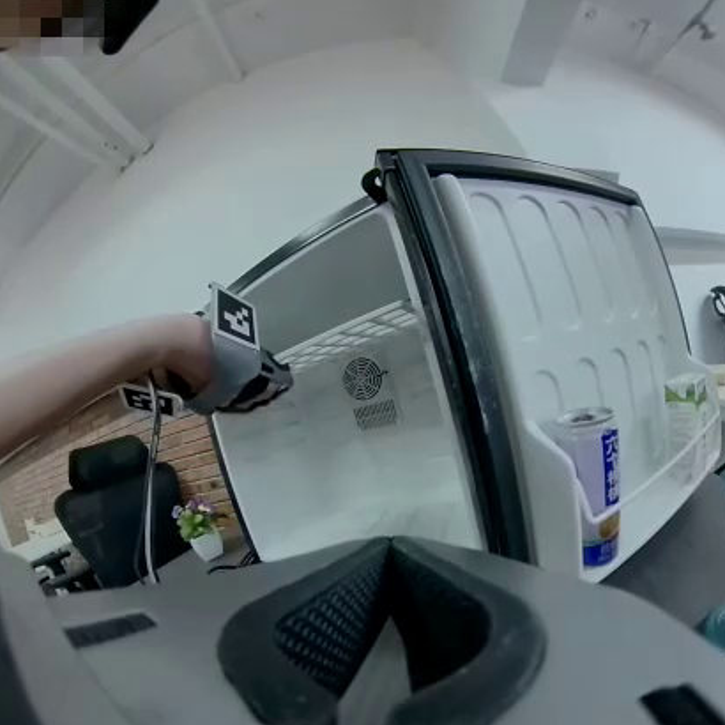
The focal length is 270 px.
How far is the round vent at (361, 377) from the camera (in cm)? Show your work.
True span: about 8.3 cm
Edge pixels: (348, 364), (378, 394)
Apparent span = sqrt((378 - 348)^2 + (394 - 364)^2) = 42 px
Distance from the camera = focal length * true span / apparent span = 270 * 8.3 / 42 = 53.4 cm
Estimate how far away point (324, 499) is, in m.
0.550
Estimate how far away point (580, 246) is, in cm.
23.6
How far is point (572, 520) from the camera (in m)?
0.161
